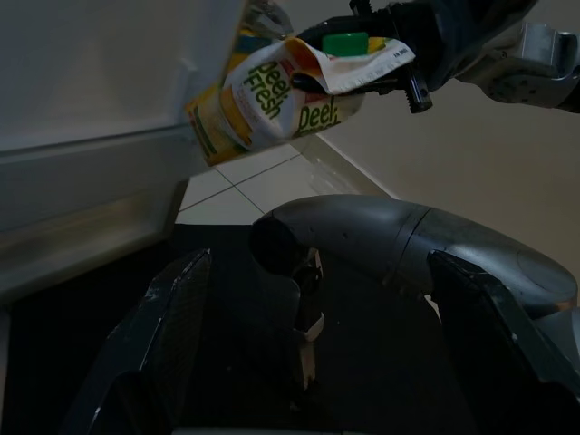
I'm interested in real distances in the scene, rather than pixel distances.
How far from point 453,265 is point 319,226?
0.37 m

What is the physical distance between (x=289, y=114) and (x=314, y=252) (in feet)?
0.94

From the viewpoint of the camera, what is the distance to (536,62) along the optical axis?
30.8 cm

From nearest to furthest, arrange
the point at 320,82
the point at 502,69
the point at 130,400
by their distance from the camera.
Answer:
the point at 130,400, the point at 320,82, the point at 502,69

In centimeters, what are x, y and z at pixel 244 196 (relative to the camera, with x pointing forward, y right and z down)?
(100.2, -13.3, -5.4)

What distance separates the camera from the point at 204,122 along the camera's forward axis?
331mm

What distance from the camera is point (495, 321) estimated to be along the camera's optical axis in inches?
3.02

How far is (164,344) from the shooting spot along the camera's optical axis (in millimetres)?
73

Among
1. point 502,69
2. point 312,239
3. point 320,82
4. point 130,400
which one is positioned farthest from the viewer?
point 312,239

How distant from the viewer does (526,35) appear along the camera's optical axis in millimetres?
306

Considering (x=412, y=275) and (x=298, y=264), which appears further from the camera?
(x=298, y=264)

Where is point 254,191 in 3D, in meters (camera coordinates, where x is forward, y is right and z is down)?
(1.029, -0.108, -0.068)

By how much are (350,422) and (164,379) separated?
2.405ft

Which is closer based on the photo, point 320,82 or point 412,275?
point 320,82

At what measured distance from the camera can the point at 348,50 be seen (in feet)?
0.78

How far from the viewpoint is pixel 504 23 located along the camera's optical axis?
0.23m

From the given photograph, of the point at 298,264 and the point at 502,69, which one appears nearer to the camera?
the point at 502,69

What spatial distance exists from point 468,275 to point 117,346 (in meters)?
0.08

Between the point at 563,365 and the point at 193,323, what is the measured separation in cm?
7.9

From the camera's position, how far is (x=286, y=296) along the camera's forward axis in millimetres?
559

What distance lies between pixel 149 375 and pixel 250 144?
0.835 ft

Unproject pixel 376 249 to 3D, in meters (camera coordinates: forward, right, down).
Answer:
(0.412, 0.094, 0.038)

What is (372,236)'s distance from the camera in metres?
0.41
